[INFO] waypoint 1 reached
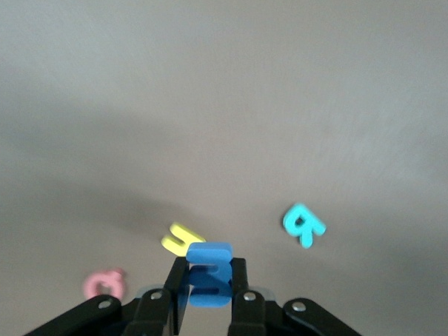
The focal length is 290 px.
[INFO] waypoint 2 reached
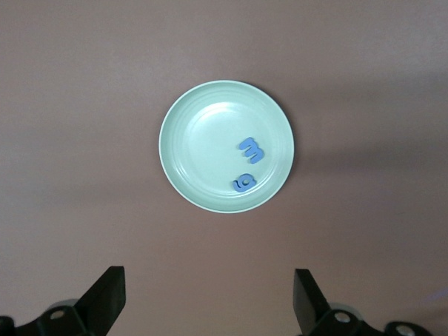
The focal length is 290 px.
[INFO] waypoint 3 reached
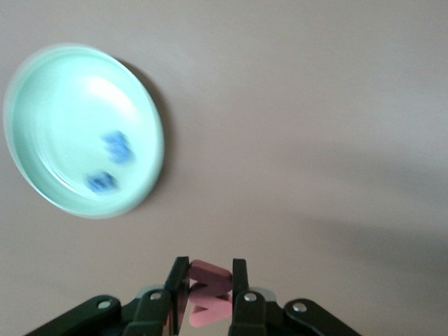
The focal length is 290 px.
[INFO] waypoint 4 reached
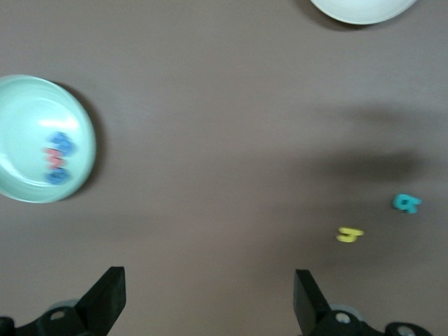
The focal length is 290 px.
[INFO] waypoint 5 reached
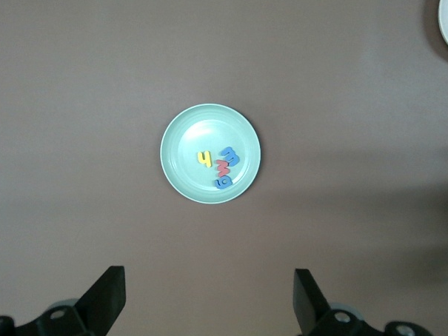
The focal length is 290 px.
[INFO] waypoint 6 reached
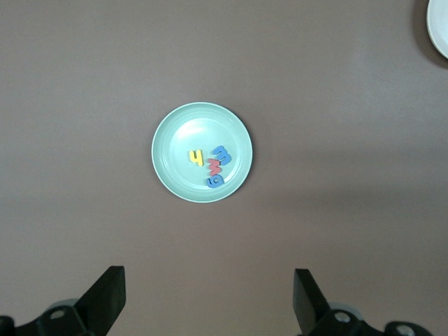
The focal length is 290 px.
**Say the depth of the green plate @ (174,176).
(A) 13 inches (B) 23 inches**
B

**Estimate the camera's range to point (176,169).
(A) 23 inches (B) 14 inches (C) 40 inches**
A

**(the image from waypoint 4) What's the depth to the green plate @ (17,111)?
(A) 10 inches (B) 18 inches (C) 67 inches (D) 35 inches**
B

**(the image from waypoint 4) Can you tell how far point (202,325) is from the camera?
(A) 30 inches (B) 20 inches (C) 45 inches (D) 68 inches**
B

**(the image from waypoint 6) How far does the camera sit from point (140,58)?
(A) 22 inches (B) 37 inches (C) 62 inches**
A

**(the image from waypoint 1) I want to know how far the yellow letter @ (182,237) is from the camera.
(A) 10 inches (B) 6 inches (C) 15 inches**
A

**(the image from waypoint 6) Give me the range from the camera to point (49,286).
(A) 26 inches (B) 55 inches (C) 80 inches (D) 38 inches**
A

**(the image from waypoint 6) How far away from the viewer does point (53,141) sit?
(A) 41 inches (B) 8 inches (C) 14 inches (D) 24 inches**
D

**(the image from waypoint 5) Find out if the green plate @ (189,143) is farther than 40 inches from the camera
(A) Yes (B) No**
B

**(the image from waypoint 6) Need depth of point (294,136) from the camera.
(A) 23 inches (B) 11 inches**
A

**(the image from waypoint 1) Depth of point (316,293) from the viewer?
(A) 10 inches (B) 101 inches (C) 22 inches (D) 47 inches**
A

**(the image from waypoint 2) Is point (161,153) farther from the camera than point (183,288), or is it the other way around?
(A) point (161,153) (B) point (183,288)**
B

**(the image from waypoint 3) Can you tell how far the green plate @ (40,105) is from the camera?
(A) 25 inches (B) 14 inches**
B

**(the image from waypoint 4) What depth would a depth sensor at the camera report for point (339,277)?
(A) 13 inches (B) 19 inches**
B

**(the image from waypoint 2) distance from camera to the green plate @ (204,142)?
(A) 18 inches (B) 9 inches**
A

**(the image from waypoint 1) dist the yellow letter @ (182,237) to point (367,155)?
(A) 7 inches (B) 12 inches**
A

